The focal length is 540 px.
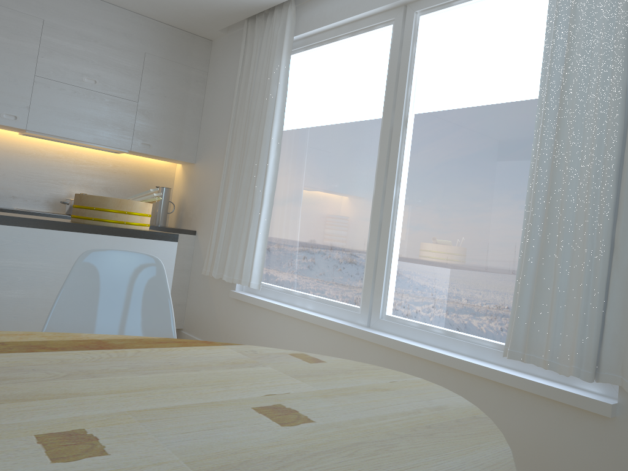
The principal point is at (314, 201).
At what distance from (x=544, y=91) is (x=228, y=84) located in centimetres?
291

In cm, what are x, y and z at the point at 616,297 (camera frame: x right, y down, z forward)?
(111, 35, 200)

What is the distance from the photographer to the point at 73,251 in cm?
239

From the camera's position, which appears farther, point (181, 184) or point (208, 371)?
point (181, 184)

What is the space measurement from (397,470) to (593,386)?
5.87ft

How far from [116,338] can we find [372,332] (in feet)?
6.20

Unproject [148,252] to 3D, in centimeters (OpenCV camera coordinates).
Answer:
(-80, 25, 260)

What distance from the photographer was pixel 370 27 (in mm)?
3480

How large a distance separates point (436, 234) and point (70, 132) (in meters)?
2.99

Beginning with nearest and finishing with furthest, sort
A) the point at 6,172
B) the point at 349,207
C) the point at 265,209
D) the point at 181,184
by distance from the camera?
1. the point at 349,207
2. the point at 265,209
3. the point at 6,172
4. the point at 181,184

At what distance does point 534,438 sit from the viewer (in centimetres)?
224

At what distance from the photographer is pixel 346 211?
3.44 m

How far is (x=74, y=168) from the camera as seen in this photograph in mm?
4650

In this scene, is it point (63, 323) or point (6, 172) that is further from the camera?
point (6, 172)

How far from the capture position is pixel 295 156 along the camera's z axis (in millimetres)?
3937

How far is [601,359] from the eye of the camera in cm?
199

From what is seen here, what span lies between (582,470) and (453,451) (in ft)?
5.43

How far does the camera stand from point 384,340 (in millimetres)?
2863

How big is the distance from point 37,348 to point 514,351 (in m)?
1.83

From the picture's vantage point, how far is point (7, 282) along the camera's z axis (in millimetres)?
2229

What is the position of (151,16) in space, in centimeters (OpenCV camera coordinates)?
(-137, -157, 459)

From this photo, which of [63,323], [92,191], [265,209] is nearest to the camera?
[63,323]

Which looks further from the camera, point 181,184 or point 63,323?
point 181,184
